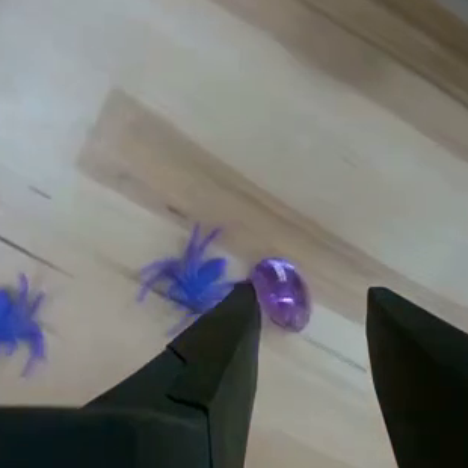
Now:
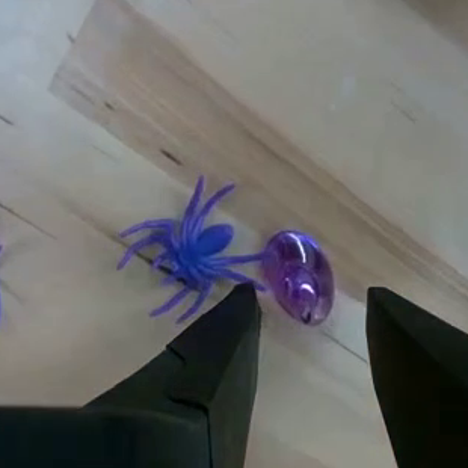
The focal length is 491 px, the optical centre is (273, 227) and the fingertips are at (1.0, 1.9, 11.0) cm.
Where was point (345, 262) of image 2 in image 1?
[317, 278]
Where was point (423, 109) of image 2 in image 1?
[361, 156]
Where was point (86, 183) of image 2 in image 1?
[109, 237]
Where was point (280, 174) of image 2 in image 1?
[258, 215]
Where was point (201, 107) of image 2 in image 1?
[196, 171]
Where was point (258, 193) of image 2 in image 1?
[244, 232]
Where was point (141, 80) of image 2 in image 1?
[145, 154]
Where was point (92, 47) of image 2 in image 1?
[106, 132]
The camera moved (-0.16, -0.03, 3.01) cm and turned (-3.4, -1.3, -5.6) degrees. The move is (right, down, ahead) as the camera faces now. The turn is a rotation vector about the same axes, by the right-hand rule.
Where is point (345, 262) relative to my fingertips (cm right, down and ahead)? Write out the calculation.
Match in image 1: (317, 278)
Lens distortion: small
With the camera's turn undone = (317, 278) rotated by (3.4, 1.3, 5.6) degrees = (324, 253)
Parallax in x = 324 - 345 = -21 px
Pixels from centre = 324 - 273 = 51 px
Depth = (focal length * move right - pixels from centre * move ahead) / parallax = (491 * (-0.16) - 51 * 3.01) / (-21) = (-78.56 - 153.51) / (-21) = -232.07 / (-21) = 11.1 cm
Right of the camera = (x - centre x) * depth / focal length = (345 - 273) * 11.1 / 491 = 1.6 cm
Down from the camera = (y - centre y) * depth / focal length = (262 - 227) * 11.1 / 491 = 0.8 cm
Offset = (right, down, depth) - fingertips = (1.6, 0.8, 11.1) - (1.0, 1.9, 11.0) = (0.6, -1.1, 0.1) cm
Between the fingers? maybe
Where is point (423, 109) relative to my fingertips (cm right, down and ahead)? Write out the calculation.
Match in image 1: (361, 156)
Lens distortion: small
With the camera's turn undone = (361, 156) rotated by (3.4, 1.3, 5.6) degrees = (382, 135)
Parallax in x = 382 - 423 = -41 px
Pixels from centre = 382 - 273 = 109 px
Depth = (focal length * move right - pixels from centre * move ahead) / parallax = (491 * (-0.16) - 109 * 3.01) / (-41) = (-78.56 - 328.09) / (-41) = -406.65 / (-41) = 9.9 cm
Right of the camera = (x - centre x) * depth / focal length = (423 - 273) * 9.9 / 491 = 3.0 cm
Down from the camera = (y - centre y) * depth / focal length = (109 - 227) * 9.9 / 491 = -2.4 cm
Offset = (right, down, depth) - fingertips = (3.0, -2.4, 9.9) - (1.0, 1.9, 11.0) = (2.0, -4.3, -1.1) cm
Between the fingers? no
